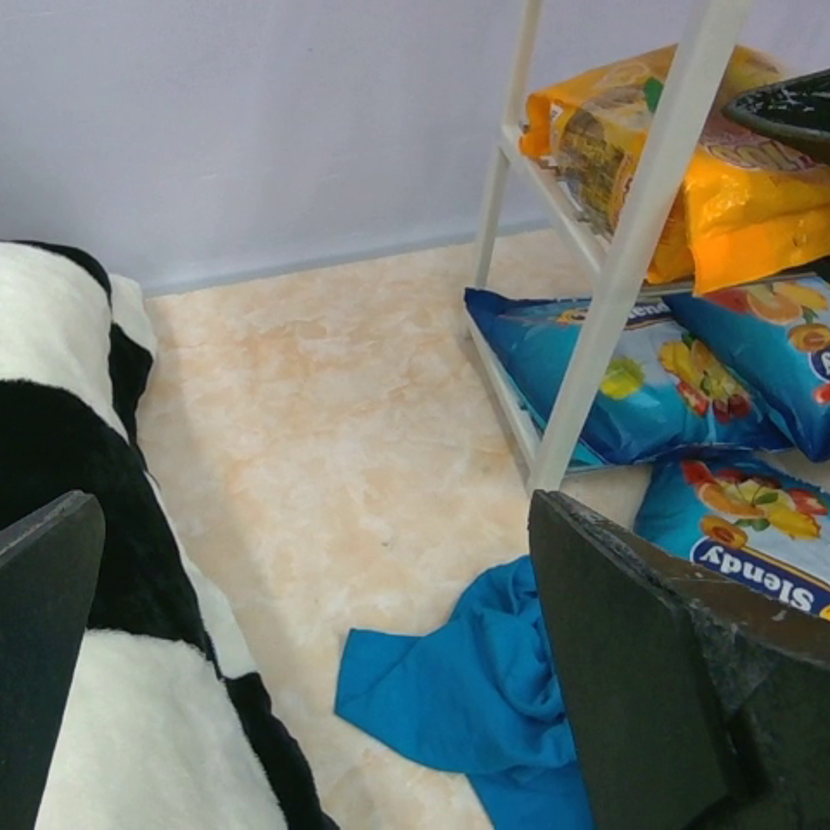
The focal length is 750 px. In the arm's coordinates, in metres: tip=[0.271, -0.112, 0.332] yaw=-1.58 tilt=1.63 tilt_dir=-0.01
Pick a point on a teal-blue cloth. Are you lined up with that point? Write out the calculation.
Teal-blue cloth: at (446, 692)
Where the gripper would land if lowered vertically: below the image
Gap right in the image: about 0.069 m
Gap up in the image: about 0.088 m
Image right, in the arm's axes = (cos(yaw), sin(yaw)) = (cos(-1.58), sin(-1.58)) = (-0.009, -1.000)
Image up, in the arm's axes = (-sin(yaw), cos(yaw)) = (1.000, -0.009)
Move = gap right * image right + gap up * image up = 0.069 * (-0.009, -1.000) + 0.088 * (1.000, -0.009) = (0.087, -0.070) m
Goal = tip + move = (0.271, -0.112) + (0.087, -0.070) = (0.358, -0.182) m
Length of the move = sqrt(0.087^2 + (-0.070)^2) = 0.112 m
Lined up (within 0.02 m)? 0.112 >= 0.02, so no
